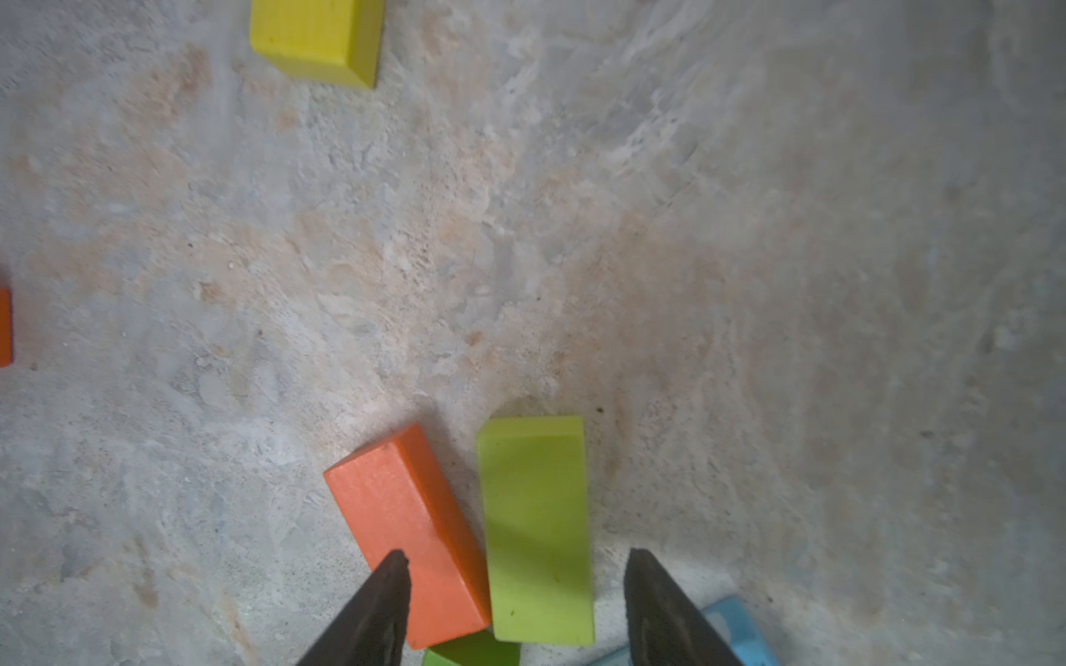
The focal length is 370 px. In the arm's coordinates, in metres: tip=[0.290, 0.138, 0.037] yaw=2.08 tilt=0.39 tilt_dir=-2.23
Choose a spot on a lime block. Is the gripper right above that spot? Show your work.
Lime block: at (533, 531)
Spot straight below the gripper: (526, 536)
Error right in the picture ≈ 0.002 m
Error up in the picture ≈ 0.002 m
Picture right, in the arm's axes = (cos(yaw), sin(yaw)) = (cos(2.08), sin(2.08)) = (-0.487, 0.873)
Picture up, in the arm's axes = (-sin(yaw), cos(yaw)) = (-0.873, -0.487)
Move = error right × picture right + error up × picture up = 0.002 × (-0.487, 0.873) + 0.002 × (-0.873, -0.487) = (-0.003, 0.001) m
New position = tip + move = (0.290, 0.138) + (-0.003, 0.001) = (0.287, 0.139) m
Length of the move = √((-0.003)² + 0.001²) = 0.003 m
Lined up (within 0.02 m)? 0.003 < 0.02, so yes
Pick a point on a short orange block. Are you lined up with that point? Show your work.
Short orange block: at (409, 536)
Spot straight below the gripper: (526, 536)
Error right in the picture ≈ -0.036 m
Error up in the picture ≈ -0.003 m
Picture right, in the arm's axes = (cos(yaw), sin(yaw)) = (cos(2.08), sin(2.08)) = (-0.487, 0.873)
Picture up, in the arm's axes = (-sin(yaw), cos(yaw)) = (-0.873, -0.487)
Move = error right × picture right + error up × picture up = -0.036 × (-0.487, 0.873) + (-0.003) × (-0.873, -0.487) = (0.020, -0.030) m
New position = tip + move = (0.290, 0.138) + (0.020, -0.030) = (0.310, 0.108) m
Length of the move = √(0.020² + (-0.030)²) = 0.036 m
Lined up (within 0.02 m)? 0.036 ≥ 0.02, so no
